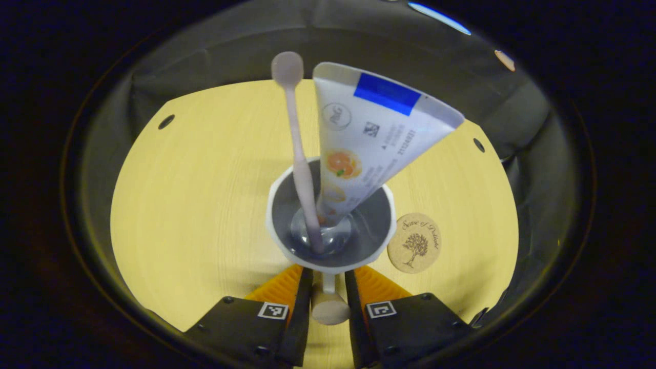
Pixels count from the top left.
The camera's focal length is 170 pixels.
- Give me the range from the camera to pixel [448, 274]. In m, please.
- 0.171 m from the camera.
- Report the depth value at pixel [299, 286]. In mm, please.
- About 93 mm from the camera.
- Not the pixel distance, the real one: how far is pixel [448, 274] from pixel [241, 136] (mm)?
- roughly 425 mm
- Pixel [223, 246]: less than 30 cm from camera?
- yes
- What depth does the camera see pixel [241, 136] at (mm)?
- 233 mm.
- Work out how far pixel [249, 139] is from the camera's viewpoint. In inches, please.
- I'd estimate 9.1 in.
